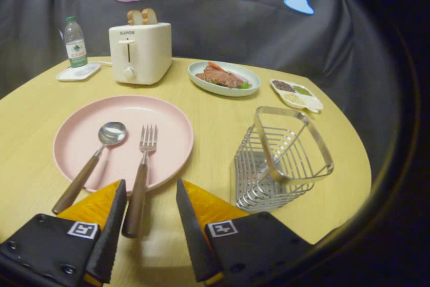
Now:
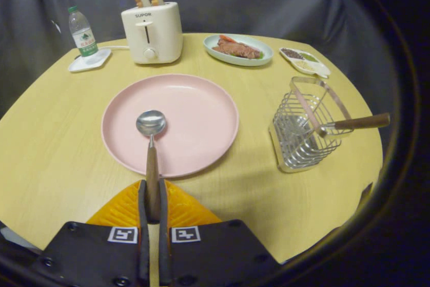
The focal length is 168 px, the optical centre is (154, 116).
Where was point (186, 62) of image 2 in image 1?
[165, 86]
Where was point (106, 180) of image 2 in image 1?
[48, 185]
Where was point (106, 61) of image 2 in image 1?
[92, 75]
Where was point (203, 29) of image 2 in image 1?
[196, 54]
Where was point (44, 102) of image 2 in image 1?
[25, 104]
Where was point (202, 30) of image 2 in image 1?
[194, 56]
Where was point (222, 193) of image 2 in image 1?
[152, 224]
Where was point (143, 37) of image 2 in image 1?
[124, 55]
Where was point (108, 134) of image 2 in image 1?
[61, 143]
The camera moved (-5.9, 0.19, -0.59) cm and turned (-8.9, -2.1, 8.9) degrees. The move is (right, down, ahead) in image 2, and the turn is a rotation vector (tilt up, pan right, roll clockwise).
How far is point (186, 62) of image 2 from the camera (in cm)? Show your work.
Match in image 1: (165, 86)
Lens distortion: too large to triangulate
Depth ≈ 40.8 cm
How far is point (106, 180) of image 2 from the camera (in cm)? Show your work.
Match in image 1: (48, 185)
Lens distortion: too large to triangulate
Depth ≈ 20.7 cm
